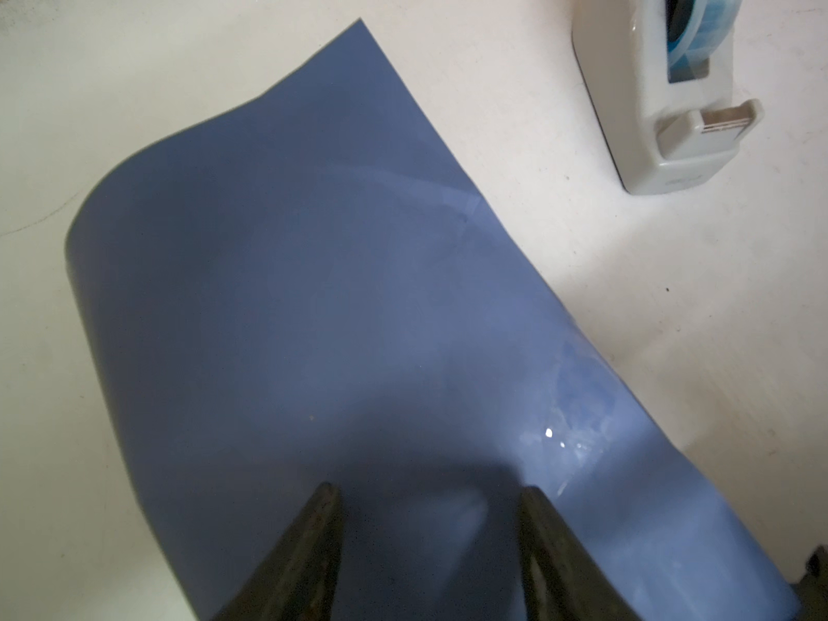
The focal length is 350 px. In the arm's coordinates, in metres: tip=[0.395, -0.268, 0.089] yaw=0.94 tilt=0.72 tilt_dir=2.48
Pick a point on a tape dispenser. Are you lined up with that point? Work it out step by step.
Tape dispenser: pixel (652, 48)
Where the gripper would land, going straight down: (424, 462)
Gap right in the picture ≈ 0.109 m
Gap up in the picture ≈ 0.181 m
Picture right, in the arm's axes = (cos(yaw), sin(yaw)) = (cos(0.94), sin(0.94)) = (0.590, 0.808)
Picture up, in the arm's axes = (-sin(yaw), cos(yaw)) = (-0.808, 0.590)
Move = gap right × picture right + gap up × picture up = 0.109 × (0.590, 0.808) + 0.181 × (-0.808, 0.590) = (-0.082, 0.195) m
Goal = tip + move = (0.395, -0.268) + (-0.082, 0.195) = (0.313, -0.073) m
Distance to move = √((-0.082)² + 0.195²) = 0.212 m
Lined up (within 0.02 m)? 0.212 ≥ 0.02, so no
